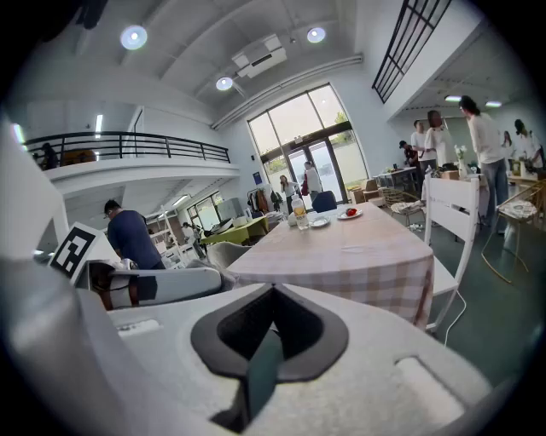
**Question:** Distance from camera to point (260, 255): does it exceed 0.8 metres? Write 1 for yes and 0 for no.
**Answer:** 0

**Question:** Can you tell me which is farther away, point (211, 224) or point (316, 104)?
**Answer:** point (211, 224)

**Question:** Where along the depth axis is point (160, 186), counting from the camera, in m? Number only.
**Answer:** 3.02

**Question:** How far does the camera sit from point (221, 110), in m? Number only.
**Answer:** 3.83

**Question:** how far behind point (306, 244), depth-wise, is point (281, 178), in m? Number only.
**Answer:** 3.26

